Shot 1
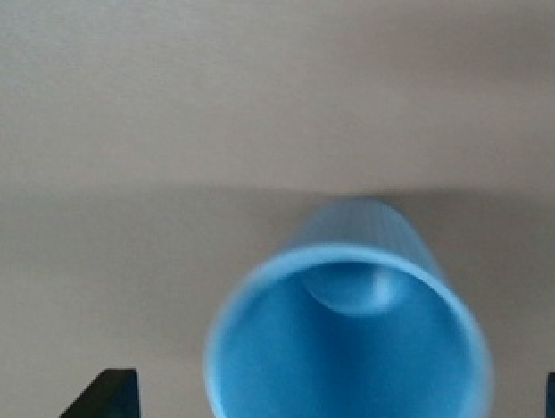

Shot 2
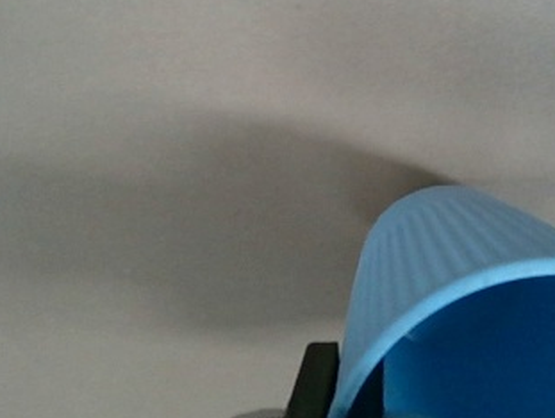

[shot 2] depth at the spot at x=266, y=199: 223 millimeters
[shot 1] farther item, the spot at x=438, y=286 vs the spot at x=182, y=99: The spot at x=182, y=99
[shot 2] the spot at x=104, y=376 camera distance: 249 millimeters
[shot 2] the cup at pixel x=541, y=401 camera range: 193 millimeters
